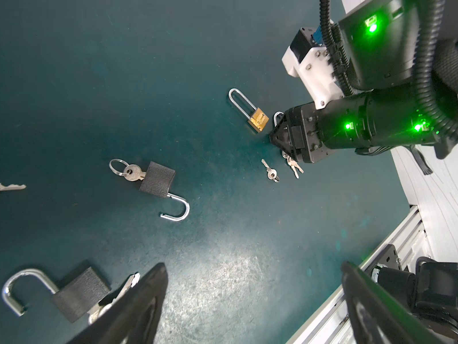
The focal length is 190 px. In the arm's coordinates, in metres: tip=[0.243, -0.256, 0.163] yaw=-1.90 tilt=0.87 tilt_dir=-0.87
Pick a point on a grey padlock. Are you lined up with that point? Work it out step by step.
Grey padlock: pixel (74, 299)
Spot straight below the gripper: (180, 243)
Error right in the picture ≈ -0.084 m
Error up in the picture ≈ -0.036 m
Picture right, in the arm's axes = (cos(yaw), sin(yaw)) = (cos(-1.90), sin(-1.90)) = (-0.323, -0.946)
Picture up, in the arm's axes = (-sin(yaw), cos(yaw)) = (0.946, -0.323)
Move = error right × picture right + error up × picture up = -0.084 × (-0.323, -0.946) + (-0.036) × (0.946, -0.323) = (-0.007, 0.091) m
Goal = tip + move = (0.243, -0.256) + (-0.007, 0.091) = (0.236, -0.165) m
Distance to move = √((-0.007)² + 0.091²) = 0.091 m
Lined up (within 0.02 m)? 0.091 ≥ 0.02, so no
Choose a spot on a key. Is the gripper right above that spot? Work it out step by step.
Key: pixel (271, 172)
Spot straight below the gripper: (180, 243)
Error right in the picture ≈ 0.131 m
Error up in the picture ≈ 0.091 m
Picture right, in the arm's axes = (cos(yaw), sin(yaw)) = (cos(-1.90), sin(-1.90)) = (-0.323, -0.946)
Picture up, in the arm's axes = (-sin(yaw), cos(yaw)) = (0.946, -0.323)
Move = error right × picture right + error up × picture up = 0.131 × (-0.323, -0.946) + 0.091 × (0.946, -0.323) = (0.044, -0.153) m
Goal = tip + move = (0.243, -0.256) + (0.044, -0.153) = (0.287, -0.409) m
Distance to move = √(0.044² + (-0.153)²) = 0.159 m
Lined up (within 0.02 m)? 0.159 ≥ 0.02, so no
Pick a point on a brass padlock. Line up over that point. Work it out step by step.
Brass padlock: pixel (258, 119)
Spot straight below the gripper: (180, 243)
Error right in the picture ≈ 0.100 m
Error up in the picture ≈ 0.165 m
Picture right, in the arm's axes = (cos(yaw), sin(yaw)) = (cos(-1.90), sin(-1.90)) = (-0.323, -0.946)
Picture up, in the arm's axes = (-sin(yaw), cos(yaw)) = (0.946, -0.323)
Move = error right × picture right + error up × picture up = 0.100 × (-0.323, -0.946) + 0.165 × (0.946, -0.323) = (0.124, -0.148) m
Goal = tip + move = (0.243, -0.256) + (0.124, -0.148) = (0.367, -0.404) m
Distance to move = √(0.124² + (-0.148)²) = 0.193 m
Lined up before moving (within 0.02 m)? 0.193 ≥ 0.02, so no
